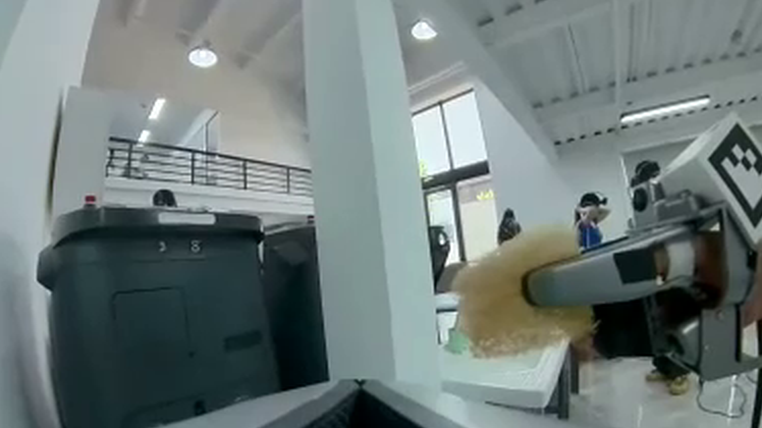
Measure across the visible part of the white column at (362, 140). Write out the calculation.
Real size ≈ 28.6 cm
Edge pixels: (311, 145), (412, 137)
Size in the image = √((412 - 311)² + (145 - 137)²) = 101 px
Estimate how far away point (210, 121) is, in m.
5.348
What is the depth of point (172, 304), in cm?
60.7
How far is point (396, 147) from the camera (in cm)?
77.7
